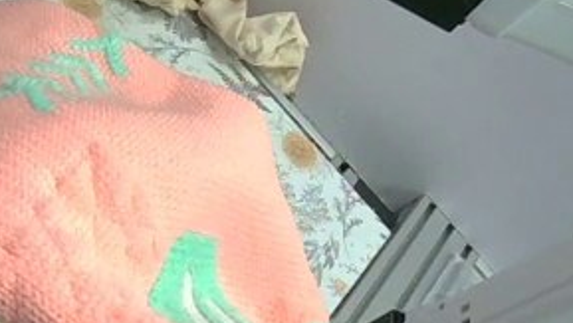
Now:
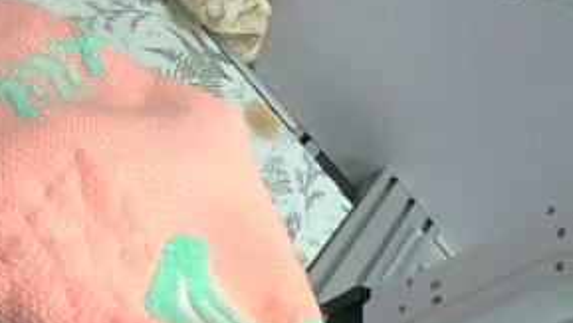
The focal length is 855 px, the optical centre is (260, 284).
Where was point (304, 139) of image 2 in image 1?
[342, 168]
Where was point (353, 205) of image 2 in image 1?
[392, 232]
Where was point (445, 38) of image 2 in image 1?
[480, 66]
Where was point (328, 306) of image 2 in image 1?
out of view
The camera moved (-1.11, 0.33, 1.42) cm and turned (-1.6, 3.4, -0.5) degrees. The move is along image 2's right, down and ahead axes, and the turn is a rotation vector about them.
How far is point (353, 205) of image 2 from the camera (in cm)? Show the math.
Match in image 1: (392, 232)
Lens distortion: small
With the camera's turn undone = (392, 232) rotated by (1.6, -3.4, 0.5) degrees = (341, 209)
Shift in x = 341 − 353 = -12 px
Pixels from centre = 341 − 260 = 81 px
Depth = (focal length × move right − pixels from centre × move ahead) ÷ shift = (855 × (-1.11) − 81 × 1.42) ÷ (-12) = (-949.05 − 115.02) ÷ (-12) = -1064.07 ÷ (-12) = 88.7 cm
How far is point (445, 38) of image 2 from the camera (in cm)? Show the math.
Match in image 1: (480, 66)
Lens distortion: small
With the camera's turn undone = (480, 66) rotated by (1.6, -3.4, 0.5) degrees = (430, 45)
Shift in x = 430 − 445 = -15 px
Pixels from centre = 430 − 260 = 170 px
Depth = (focal length × move right − pixels from centre × move ahead) ÷ shift = (855 × (-1.11) − 170 × 1.42) ÷ (-15) = (-949.05 − 241.4) ÷ (-15) = -1190.45 ÷ (-15) = 79.4 cm
